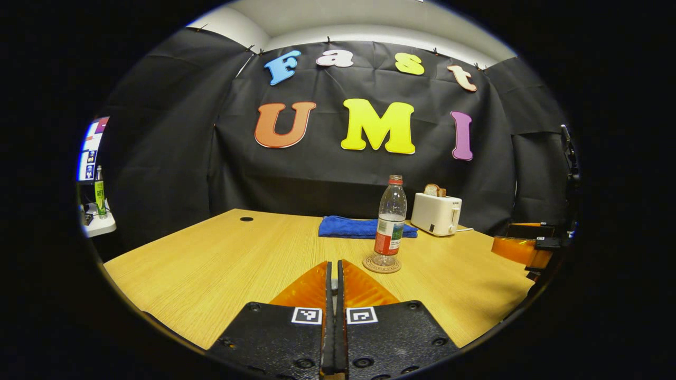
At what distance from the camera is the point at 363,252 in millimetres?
396

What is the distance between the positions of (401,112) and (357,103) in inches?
8.55

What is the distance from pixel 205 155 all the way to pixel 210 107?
0.316 meters

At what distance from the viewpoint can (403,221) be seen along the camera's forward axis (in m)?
0.311

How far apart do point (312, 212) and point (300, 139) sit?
0.374 metres

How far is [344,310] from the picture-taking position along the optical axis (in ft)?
0.241

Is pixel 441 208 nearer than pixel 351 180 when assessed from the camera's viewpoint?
Yes

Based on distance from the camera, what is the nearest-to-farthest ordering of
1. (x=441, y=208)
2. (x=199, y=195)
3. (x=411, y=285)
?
(x=411, y=285) < (x=441, y=208) < (x=199, y=195)

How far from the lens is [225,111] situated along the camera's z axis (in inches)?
27.05

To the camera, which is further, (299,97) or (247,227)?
(299,97)

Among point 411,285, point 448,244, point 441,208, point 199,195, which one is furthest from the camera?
point 199,195

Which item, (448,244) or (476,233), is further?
(476,233)

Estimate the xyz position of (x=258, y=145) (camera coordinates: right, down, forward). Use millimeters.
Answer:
(-374, -252, 707)

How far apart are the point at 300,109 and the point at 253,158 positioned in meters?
0.352

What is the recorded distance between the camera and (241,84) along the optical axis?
0.698 meters

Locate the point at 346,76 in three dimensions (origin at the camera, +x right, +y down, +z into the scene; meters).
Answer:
(0.049, -0.704, 0.691)

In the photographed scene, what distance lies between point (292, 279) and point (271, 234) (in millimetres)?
231

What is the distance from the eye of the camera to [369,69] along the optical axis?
0.686m

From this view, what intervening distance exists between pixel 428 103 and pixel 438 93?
5.67 inches

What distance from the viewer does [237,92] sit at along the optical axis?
2.282ft

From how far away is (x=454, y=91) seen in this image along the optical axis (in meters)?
0.621

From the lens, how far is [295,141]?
704mm

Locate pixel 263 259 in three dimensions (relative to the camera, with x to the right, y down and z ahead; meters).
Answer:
(-0.155, 0.163, 0.301)
